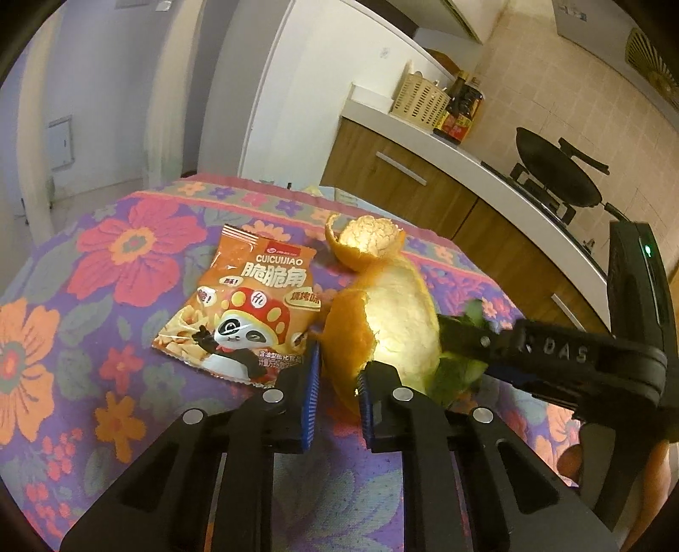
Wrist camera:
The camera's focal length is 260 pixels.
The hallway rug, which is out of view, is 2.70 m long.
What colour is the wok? Black.
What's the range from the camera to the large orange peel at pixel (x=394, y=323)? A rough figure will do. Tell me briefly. About 12 cm from the camera.
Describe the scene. A black gripper reaches over a table with a floral cloth, where a snack bag lies beside pieces of orange peel. Behind it is a kitchen counter with wooden-looking drawers, a basket, bottles and a wok on the stove.
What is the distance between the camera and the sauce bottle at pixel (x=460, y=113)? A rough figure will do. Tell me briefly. Roughly 71 cm from the viewpoint.
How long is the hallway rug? The hallway rug is 2.70 m long.
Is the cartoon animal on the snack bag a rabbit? No, it's a panda.
